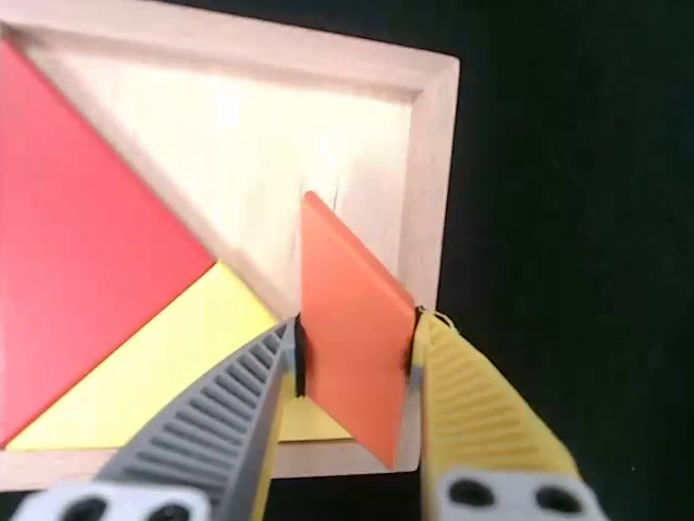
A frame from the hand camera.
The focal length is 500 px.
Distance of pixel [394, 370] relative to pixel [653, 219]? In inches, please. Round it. 4 inches.
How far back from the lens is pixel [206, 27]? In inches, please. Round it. 5 inches.
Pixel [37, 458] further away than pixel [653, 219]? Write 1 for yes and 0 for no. 0
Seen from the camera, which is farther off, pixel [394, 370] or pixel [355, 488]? Pixel [355, 488].
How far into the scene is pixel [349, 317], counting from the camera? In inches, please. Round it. 5 inches.
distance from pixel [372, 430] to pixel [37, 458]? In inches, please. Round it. 3 inches.
